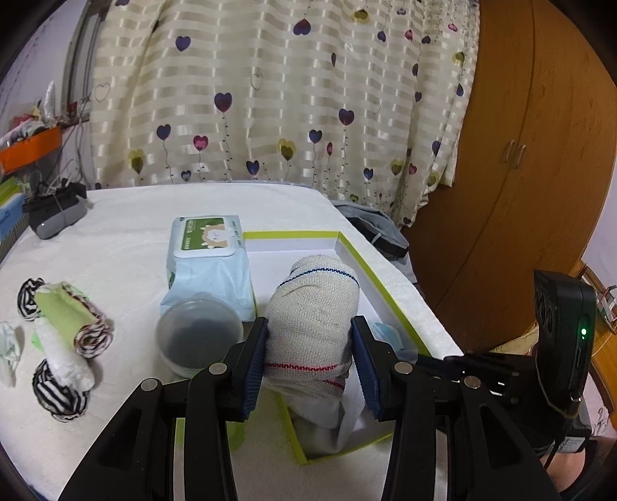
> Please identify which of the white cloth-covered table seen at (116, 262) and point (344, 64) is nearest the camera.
The white cloth-covered table seen at (116, 262).
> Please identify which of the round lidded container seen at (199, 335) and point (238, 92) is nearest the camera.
The round lidded container seen at (199, 335).
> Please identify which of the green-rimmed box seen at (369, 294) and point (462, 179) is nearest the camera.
The green-rimmed box seen at (369, 294).
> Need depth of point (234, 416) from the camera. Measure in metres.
About 0.062m.
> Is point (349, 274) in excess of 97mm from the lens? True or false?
True.
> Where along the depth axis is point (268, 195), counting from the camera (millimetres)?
About 512mm.
